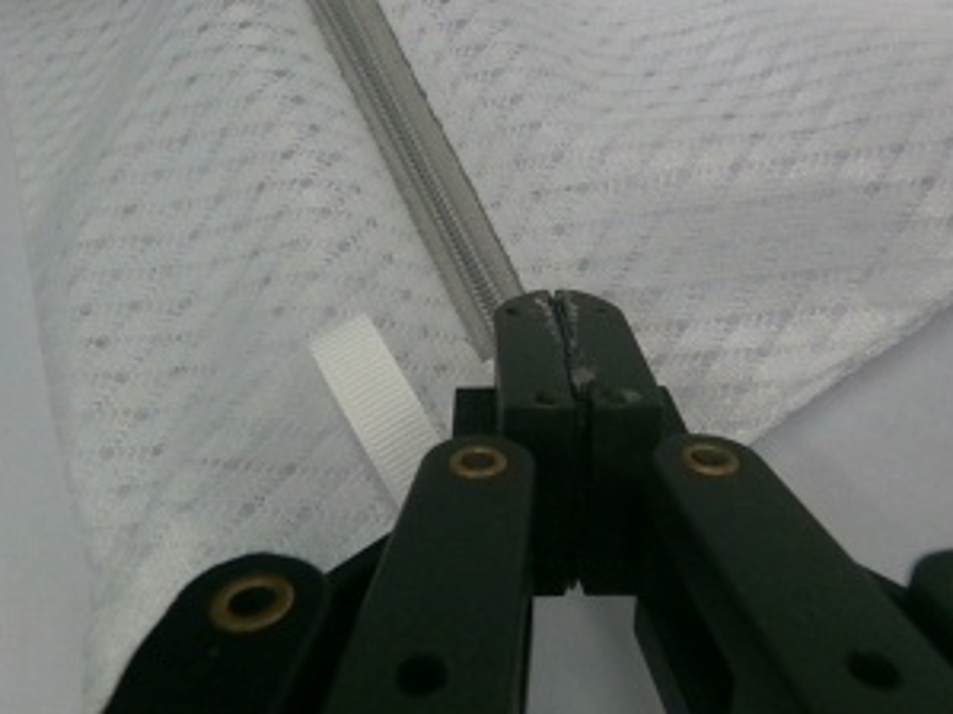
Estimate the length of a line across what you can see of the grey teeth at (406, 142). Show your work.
Real size ≈ 1.3 cm
Opposite edges: (383, 154), (440, 127)
Apparent size = sqrt((440 - 383)^2 + (154 - 127)^2) = 63 px
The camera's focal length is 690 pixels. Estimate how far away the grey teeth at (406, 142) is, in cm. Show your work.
Distance from the camera = focal length * real size / apparent size = 690 * 1.3 / 63 = 14.2 cm
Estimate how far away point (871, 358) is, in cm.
10.7
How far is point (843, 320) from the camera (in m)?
0.109
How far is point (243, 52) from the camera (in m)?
0.141
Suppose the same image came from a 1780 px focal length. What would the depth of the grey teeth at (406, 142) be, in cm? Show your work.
Distance from the camera = focal length * real size / apparent size = 1780 * 1.3 / 63 = 36.7 cm
